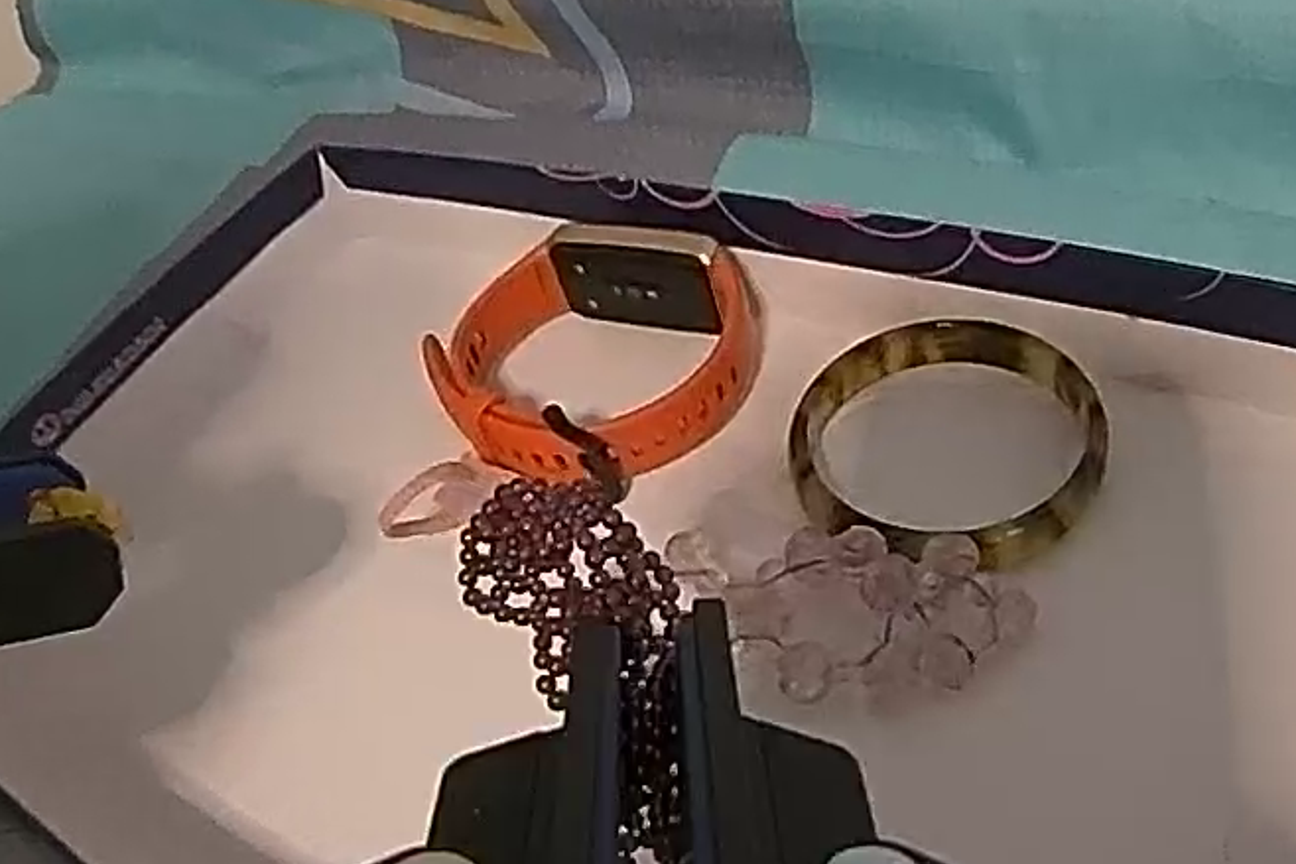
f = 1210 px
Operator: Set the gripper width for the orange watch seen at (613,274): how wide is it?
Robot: ~0.07 m
